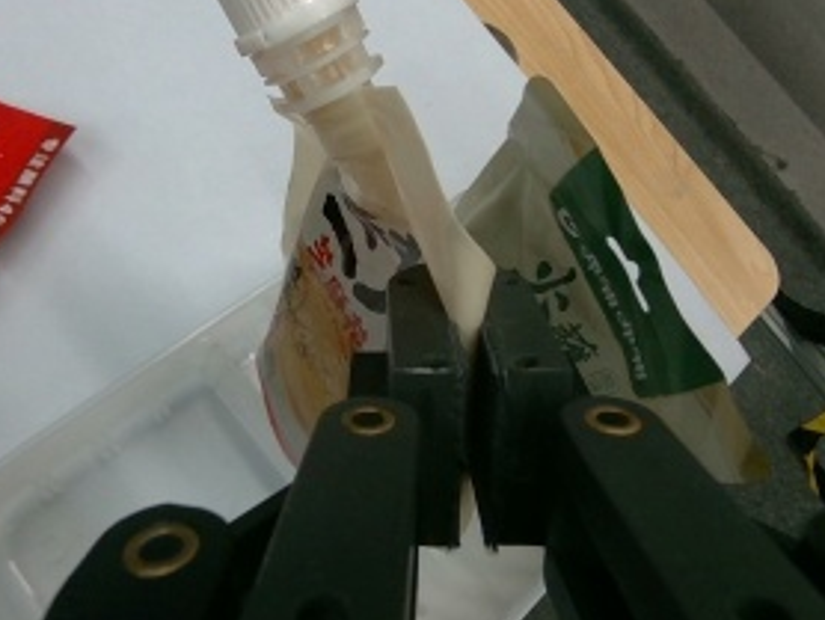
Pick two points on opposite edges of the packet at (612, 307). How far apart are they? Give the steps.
True size ≈ 13.0 cm
Edge pixels: (505, 147), (729, 483)
Size in pixels = √((729 − 505)² + (483 − 147)²) = 404 px
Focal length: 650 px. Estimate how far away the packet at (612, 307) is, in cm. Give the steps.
Depth = focal length × true size ÷ size in pixels = 650 × 13.0 ÷ 404 = 20.9 cm
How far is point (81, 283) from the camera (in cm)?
28.9
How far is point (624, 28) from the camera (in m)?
1.339
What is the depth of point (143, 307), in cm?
29.4
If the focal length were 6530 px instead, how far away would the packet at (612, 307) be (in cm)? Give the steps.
Depth = focal length × true size ÷ size in pixels = 6530 × 13.0 ÷ 404 = 210.1 cm
